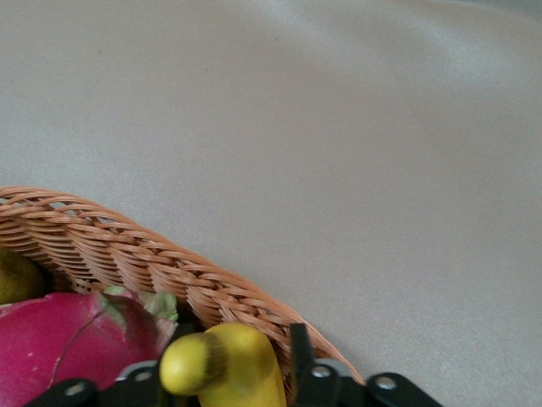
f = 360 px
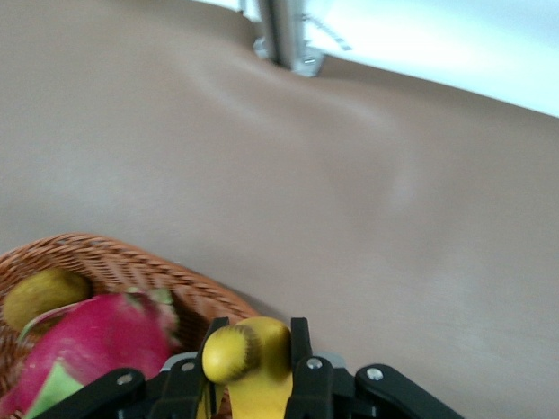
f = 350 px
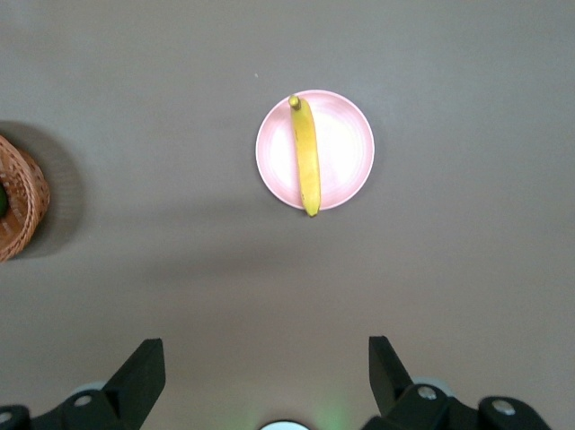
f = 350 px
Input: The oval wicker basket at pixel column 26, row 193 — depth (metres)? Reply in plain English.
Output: 0.599 meters.
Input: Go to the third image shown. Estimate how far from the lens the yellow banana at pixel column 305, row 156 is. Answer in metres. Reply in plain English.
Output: The depth is 0.558 meters.
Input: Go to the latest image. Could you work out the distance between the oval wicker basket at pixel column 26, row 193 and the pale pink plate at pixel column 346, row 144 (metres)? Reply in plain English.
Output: Roughly 0.559 meters.
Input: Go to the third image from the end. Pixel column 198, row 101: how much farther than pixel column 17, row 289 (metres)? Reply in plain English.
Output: Around 0.090 meters, I think.
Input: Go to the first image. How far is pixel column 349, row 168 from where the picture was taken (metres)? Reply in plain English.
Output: Approximately 0.256 meters.
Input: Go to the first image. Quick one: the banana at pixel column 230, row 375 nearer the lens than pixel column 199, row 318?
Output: yes
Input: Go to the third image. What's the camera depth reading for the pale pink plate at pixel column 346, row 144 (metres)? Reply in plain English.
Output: I'd say 0.586 meters.
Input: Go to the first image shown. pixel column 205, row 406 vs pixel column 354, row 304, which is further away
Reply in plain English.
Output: Pixel column 354, row 304 is further away.
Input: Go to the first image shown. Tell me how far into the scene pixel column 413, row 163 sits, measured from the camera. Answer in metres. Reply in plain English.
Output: Roughly 0.254 meters from the viewpoint.
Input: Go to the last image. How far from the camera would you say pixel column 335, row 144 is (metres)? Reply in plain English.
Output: About 0.587 meters from the camera.
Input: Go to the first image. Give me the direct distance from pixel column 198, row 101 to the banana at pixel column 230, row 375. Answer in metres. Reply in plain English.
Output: Roughly 0.211 meters in a straight line.
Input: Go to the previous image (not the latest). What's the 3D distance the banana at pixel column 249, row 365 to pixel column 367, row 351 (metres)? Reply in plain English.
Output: approx 0.250 meters
